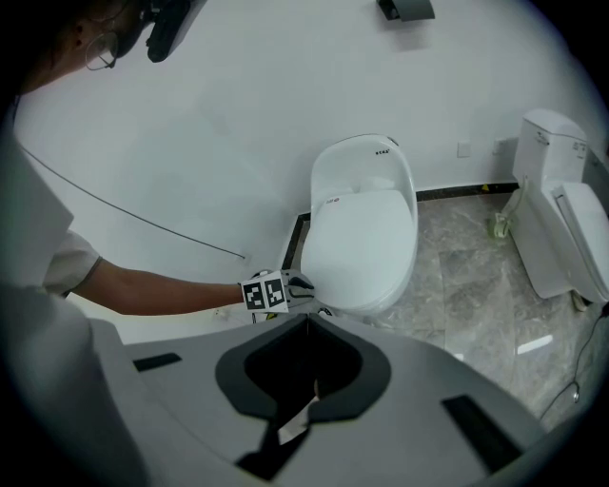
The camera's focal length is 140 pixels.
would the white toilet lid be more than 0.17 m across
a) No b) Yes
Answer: b) Yes
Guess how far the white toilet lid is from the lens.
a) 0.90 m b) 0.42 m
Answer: b) 0.42 m
